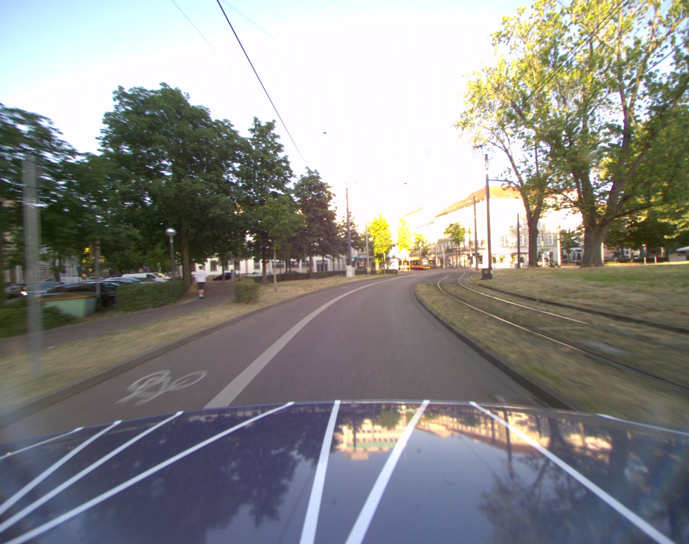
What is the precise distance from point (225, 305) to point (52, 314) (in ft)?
17.5

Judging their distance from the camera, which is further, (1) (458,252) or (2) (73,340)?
(1) (458,252)

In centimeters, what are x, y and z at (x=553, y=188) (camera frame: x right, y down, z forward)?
(1596, -641, 2050)

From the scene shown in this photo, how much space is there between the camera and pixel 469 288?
16427mm

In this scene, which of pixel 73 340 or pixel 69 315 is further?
pixel 69 315

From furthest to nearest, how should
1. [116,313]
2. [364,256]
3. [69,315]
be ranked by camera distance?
[364,256], [116,313], [69,315]

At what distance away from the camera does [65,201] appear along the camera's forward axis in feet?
26.6

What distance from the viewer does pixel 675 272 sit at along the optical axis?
45.1 ft

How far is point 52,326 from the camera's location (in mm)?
7750

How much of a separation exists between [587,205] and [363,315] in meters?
19.2

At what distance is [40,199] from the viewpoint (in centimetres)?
936

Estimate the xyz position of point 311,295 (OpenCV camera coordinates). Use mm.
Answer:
(-1858, 1316, 14476)

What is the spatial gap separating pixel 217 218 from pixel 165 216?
345cm

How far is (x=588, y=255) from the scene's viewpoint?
19.2 m

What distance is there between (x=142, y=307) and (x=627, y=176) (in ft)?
95.7

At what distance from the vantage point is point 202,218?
15.2m

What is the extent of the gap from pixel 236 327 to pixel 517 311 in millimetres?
8500

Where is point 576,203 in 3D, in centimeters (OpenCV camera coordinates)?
(1589, -472, 1841)

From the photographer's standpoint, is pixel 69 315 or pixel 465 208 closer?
pixel 69 315

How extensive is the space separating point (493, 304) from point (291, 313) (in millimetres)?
7430

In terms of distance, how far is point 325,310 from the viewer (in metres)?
9.88

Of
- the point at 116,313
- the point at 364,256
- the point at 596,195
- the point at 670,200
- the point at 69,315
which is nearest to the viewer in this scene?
the point at 69,315

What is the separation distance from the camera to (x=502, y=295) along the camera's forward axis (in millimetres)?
12102
